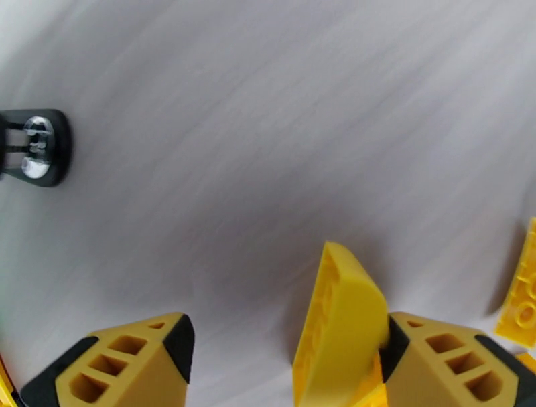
Question: What lateral offset separates the curved yellow lego at (x=341, y=314) from the gripper's fingertips (centimeters)? Answer in JSON. Positive means right.
Answer: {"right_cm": 1.5}

Question: What's the range from the camera to the curved yellow lego at (x=341, y=314) (centimeters)? Answer in JSON.
Answer: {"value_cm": 6.7}

